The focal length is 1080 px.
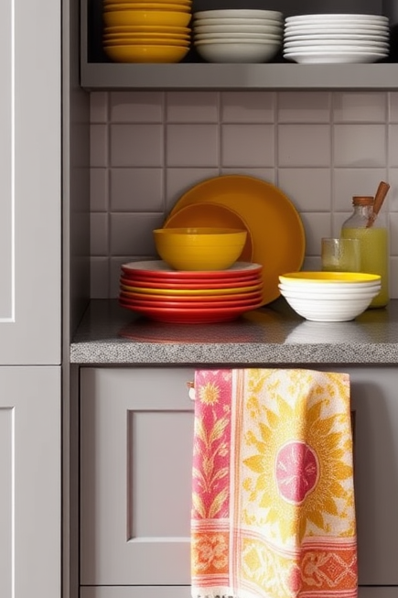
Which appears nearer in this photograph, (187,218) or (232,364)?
(232,364)

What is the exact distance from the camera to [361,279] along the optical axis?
231 centimetres

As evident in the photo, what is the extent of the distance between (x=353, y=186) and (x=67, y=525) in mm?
1092

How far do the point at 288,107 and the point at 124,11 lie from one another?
518 mm

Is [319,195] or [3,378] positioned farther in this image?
[319,195]

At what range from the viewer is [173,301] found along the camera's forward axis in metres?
2.20

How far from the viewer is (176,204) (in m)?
2.59

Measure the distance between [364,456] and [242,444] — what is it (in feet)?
0.78

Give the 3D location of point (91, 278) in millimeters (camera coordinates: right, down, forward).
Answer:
(-257, -49, 2610)

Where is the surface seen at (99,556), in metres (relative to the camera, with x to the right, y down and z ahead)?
(-0.18, 0.47, 2.04)

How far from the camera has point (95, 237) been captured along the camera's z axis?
260 centimetres

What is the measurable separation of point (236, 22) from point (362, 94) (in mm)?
441

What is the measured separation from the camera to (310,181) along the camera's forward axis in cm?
260

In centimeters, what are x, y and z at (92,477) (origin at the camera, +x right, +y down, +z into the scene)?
(-20, 33, 203)

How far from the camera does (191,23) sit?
238cm

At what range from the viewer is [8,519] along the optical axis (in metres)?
2.00

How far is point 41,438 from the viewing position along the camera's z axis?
198cm

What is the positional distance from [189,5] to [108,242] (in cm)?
61

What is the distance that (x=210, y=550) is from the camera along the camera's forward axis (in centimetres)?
199

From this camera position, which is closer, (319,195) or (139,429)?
(139,429)

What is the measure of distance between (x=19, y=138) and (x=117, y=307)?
0.67m
